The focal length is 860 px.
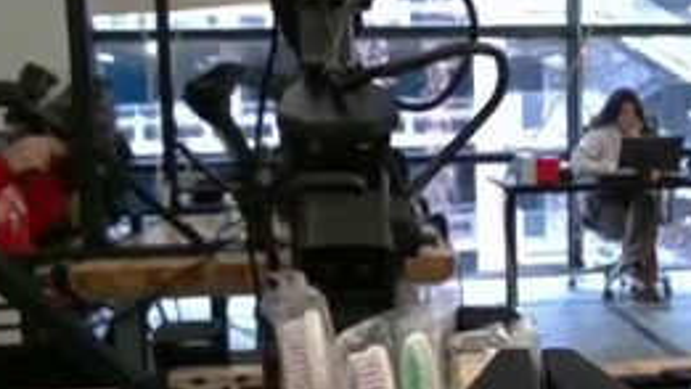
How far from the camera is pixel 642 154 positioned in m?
4.074

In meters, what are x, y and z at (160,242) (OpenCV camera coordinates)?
(-0.396, 0.107, 1.959)

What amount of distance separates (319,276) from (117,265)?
4.774 feet

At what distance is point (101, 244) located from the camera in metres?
1.959

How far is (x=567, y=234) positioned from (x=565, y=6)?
1.233m

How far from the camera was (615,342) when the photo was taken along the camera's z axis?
3.634m

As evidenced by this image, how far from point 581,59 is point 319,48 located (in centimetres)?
446.0

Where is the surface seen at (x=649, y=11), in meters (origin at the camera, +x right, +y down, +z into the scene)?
(1.668, -1.003, 4.596)

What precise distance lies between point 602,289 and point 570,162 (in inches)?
28.55

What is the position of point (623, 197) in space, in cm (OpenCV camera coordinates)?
(140.8, 1.1, 422.9)

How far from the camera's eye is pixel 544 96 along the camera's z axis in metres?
4.669

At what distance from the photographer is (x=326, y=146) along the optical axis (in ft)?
1.335

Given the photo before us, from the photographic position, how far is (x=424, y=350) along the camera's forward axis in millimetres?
313

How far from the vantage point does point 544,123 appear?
4686 millimetres

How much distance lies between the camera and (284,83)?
1.435ft

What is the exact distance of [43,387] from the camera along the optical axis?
6.195 feet

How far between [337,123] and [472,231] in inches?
169.19
